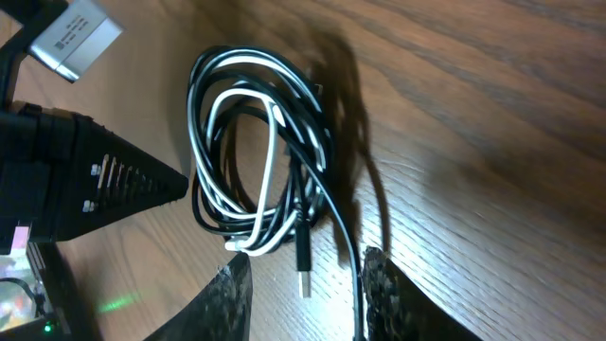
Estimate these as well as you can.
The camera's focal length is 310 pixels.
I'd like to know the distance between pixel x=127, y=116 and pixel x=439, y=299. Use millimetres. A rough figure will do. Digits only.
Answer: 309
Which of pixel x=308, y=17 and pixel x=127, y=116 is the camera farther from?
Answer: pixel x=127, y=116
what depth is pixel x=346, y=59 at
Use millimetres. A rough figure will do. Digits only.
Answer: 153
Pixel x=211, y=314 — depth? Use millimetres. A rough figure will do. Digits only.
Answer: 61
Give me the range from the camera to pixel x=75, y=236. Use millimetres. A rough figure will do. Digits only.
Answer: 164
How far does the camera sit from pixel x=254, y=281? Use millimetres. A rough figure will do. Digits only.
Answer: 199
